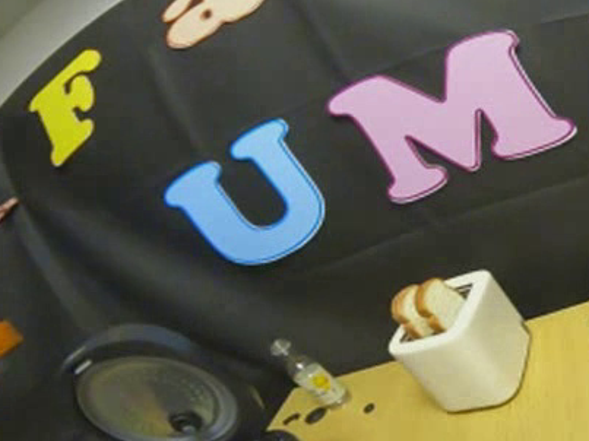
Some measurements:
Which is closer to the camera if you compare the surface at 382,62 and the surface at 393,305? the surface at 393,305
Does the surface at 236,348 lie farther from the camera than the toaster seen at 466,351? yes
Verify: the surface at 342,411 has smaller depth from the camera than the surface at 485,41. no
Not the pixel distance, the real one: how far is the surface at 468,35 from the toaster seen at 466,351? [mm] about 572 mm
